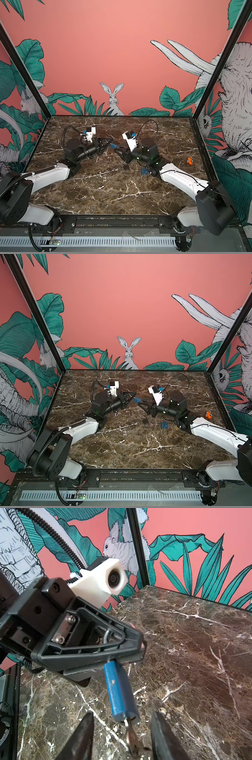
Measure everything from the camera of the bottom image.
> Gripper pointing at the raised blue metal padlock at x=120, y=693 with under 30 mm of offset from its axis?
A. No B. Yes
B. Yes
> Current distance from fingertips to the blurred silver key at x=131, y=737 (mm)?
15 mm
